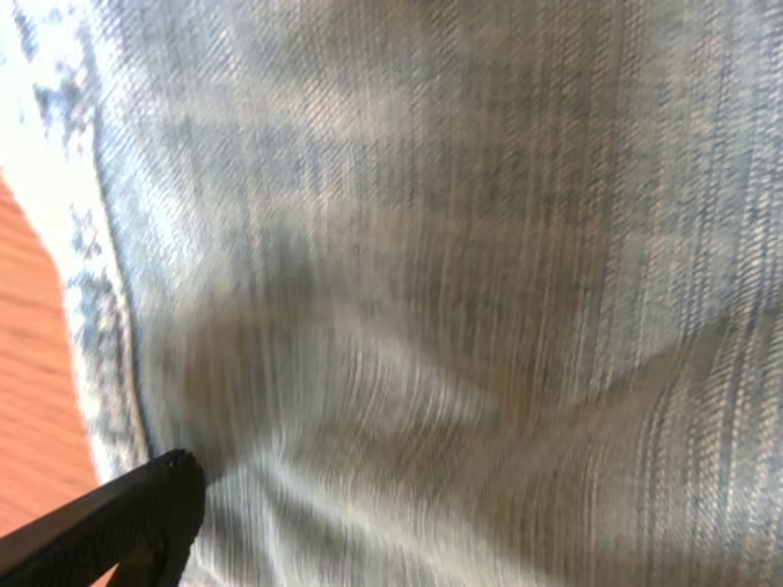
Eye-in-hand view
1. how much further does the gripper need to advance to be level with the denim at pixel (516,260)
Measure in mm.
25 millimeters ahead.
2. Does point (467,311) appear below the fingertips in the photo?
No.
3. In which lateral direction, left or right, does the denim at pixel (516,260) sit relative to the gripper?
Right, I think.
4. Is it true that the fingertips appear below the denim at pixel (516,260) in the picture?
Yes.
